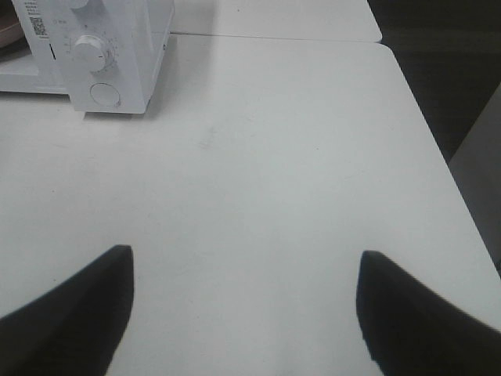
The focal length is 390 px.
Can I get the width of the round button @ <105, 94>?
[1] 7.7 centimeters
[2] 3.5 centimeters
2
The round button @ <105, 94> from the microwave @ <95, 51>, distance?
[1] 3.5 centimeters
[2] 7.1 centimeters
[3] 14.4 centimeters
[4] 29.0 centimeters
2
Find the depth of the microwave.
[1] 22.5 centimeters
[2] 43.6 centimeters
2
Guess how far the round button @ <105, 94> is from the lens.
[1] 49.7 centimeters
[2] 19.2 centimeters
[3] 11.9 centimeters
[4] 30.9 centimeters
1
